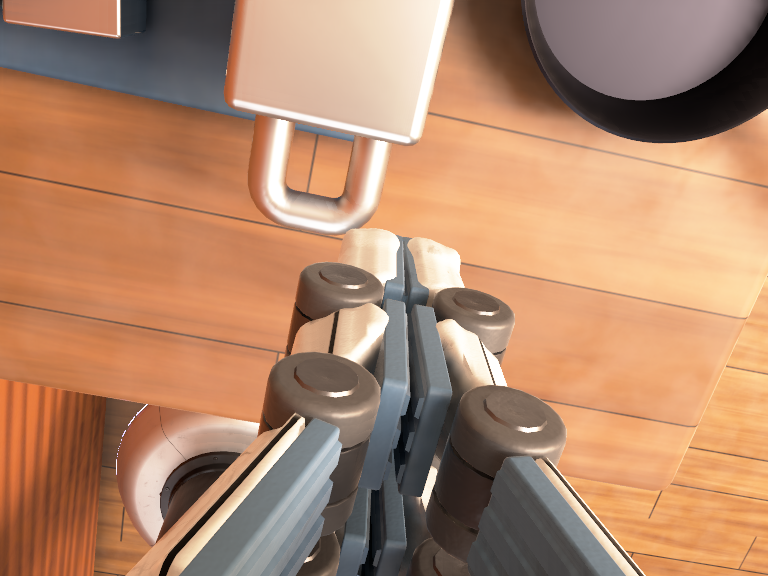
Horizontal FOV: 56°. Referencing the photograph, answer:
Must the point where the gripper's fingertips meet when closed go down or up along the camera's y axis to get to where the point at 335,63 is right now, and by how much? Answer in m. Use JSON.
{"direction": "up", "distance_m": 0.089}

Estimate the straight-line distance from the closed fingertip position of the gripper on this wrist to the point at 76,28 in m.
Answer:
0.24

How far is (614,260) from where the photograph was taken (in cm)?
42.2

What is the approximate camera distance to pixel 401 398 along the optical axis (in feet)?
0.33

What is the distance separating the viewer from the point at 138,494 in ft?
3.52

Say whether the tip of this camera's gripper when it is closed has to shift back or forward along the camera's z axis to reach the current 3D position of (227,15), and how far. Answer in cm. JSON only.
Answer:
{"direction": "forward", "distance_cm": 19.6}

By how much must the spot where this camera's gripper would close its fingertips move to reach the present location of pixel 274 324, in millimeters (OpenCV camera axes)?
(-65, 5, 287)

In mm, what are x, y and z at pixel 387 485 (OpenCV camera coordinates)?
(1, 34, 123)

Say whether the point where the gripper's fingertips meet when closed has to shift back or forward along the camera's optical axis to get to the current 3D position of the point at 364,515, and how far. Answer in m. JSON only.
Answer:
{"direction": "back", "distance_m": 0.034}

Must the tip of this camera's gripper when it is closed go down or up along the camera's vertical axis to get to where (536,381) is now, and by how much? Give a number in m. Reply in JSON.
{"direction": "down", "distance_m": 0.042}

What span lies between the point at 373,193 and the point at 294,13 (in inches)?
3.40

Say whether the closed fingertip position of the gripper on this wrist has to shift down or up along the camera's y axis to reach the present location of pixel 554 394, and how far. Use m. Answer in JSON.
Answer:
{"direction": "down", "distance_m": 0.051}

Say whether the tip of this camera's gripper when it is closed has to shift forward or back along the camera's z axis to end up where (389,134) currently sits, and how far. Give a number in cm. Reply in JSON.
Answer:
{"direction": "forward", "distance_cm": 9.3}

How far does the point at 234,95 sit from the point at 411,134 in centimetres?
5.9

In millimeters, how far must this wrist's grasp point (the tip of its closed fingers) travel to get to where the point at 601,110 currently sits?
258

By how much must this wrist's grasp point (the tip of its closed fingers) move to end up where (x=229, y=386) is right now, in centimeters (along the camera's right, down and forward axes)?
(-9.6, 4.5, 30.4)

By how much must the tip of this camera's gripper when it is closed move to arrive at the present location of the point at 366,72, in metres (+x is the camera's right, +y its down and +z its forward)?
(-0.005, -0.086, 0.084)

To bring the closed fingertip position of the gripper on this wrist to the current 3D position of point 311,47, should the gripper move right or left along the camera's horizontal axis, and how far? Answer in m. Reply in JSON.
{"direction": "left", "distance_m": 0.022}

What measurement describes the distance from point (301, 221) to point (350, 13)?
3.75 inches

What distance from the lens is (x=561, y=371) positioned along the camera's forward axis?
1.481ft
